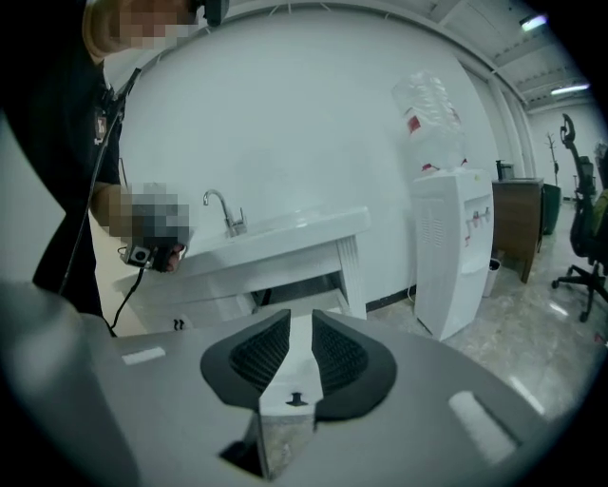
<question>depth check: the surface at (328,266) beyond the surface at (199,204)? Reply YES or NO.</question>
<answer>NO</answer>
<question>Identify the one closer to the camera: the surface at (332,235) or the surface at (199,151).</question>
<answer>the surface at (332,235)</answer>
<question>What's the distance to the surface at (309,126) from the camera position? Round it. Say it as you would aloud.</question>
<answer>sixty-nine centimetres</answer>
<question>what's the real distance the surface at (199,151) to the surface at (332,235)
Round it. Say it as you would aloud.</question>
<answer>ninety-seven centimetres</answer>
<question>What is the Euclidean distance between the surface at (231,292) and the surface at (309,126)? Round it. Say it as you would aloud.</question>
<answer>eighty-eight centimetres</answer>
